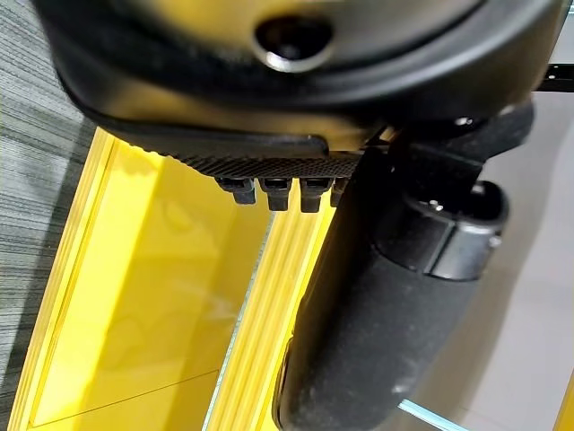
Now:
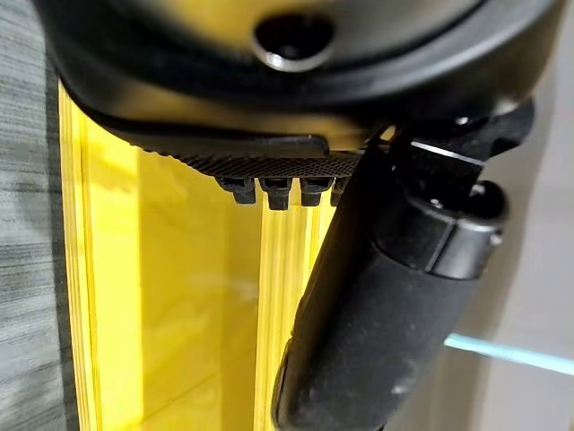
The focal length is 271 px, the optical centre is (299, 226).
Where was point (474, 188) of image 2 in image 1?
on the gripper
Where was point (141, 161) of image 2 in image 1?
hidden
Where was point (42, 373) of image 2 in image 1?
out of view
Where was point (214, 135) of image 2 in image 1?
on the gripper
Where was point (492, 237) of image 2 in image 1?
on the gripper
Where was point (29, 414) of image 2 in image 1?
out of view
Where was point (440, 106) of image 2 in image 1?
on the gripper
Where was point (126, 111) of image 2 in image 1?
on the gripper
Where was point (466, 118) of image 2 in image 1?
on the gripper
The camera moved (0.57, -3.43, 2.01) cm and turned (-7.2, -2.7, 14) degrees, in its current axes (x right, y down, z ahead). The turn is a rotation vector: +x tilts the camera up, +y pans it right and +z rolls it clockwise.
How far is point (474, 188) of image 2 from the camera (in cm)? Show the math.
Match in image 1: it moves with the camera, so can't triangulate
Depth by eye ~ 6.6 cm
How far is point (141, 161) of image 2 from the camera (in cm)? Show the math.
Match in image 1: hidden, so can't triangulate
Depth by eye ~ 46.4 cm
